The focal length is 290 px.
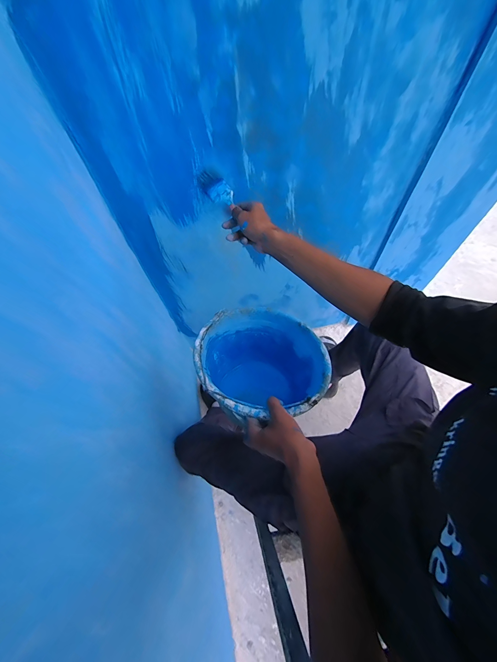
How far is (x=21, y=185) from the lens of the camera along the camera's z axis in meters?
0.328

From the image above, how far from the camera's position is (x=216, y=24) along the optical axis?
1.336ft

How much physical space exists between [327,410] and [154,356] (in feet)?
2.593

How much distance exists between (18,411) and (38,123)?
396 millimetres

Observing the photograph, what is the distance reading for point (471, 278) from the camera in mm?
1469

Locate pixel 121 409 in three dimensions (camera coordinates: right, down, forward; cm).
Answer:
(-19.7, 12.2, 44.7)

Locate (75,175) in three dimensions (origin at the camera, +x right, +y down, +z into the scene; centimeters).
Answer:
(-29.0, -26.1, 48.3)

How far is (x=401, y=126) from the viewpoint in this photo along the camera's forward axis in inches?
22.87

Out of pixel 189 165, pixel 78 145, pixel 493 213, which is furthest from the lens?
pixel 493 213

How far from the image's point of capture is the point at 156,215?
0.650 metres

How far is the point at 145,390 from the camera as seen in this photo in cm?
57.5

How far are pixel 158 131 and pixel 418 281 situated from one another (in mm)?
1011

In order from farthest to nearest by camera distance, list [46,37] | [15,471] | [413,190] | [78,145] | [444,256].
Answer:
[444,256]
[413,190]
[78,145]
[46,37]
[15,471]

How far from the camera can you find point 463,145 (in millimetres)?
632

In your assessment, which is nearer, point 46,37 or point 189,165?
point 46,37

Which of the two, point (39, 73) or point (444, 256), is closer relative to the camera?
point (39, 73)

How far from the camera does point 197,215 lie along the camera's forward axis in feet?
2.181

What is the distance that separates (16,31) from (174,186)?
28.3 centimetres

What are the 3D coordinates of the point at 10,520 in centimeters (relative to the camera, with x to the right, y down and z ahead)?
(-18.3, 14.6, 22.2)

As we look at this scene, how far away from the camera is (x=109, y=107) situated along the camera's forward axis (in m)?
0.467

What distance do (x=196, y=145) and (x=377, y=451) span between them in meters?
0.653

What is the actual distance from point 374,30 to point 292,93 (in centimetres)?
14.1
